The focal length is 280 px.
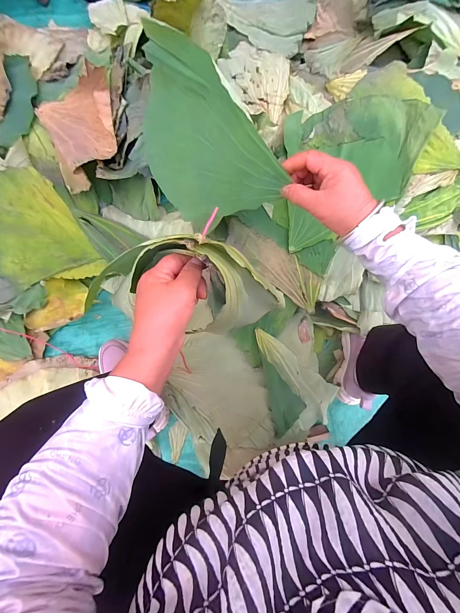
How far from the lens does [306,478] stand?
0.657ft

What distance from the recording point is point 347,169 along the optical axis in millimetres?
291

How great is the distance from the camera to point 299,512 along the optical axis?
0.19 meters

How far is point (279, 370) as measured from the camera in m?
0.66

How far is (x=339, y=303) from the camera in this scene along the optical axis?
2.284ft

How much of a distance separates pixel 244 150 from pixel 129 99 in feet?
1.73

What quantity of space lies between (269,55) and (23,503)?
2.997 ft

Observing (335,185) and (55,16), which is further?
(55,16)

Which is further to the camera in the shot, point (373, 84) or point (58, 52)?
point (58, 52)

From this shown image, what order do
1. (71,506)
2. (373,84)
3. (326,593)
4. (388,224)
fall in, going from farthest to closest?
1. (373,84)
2. (388,224)
3. (71,506)
4. (326,593)

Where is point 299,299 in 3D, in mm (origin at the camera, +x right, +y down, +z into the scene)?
(161, -15, 655)

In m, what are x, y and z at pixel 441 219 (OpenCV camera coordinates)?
(0.461, -0.190, 0.611)

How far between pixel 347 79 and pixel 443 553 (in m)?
0.83

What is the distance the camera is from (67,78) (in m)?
0.76

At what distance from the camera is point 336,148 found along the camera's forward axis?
0.62 meters

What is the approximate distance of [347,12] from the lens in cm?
91.0

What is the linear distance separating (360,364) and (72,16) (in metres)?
1.36

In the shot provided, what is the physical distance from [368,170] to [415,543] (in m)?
0.65

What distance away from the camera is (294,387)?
662 mm

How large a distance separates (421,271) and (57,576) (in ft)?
1.27

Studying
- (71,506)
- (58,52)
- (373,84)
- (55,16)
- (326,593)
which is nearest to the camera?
(326,593)

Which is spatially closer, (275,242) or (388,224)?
(388,224)

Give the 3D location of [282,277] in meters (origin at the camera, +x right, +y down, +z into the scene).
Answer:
(0.124, -0.070, 0.669)
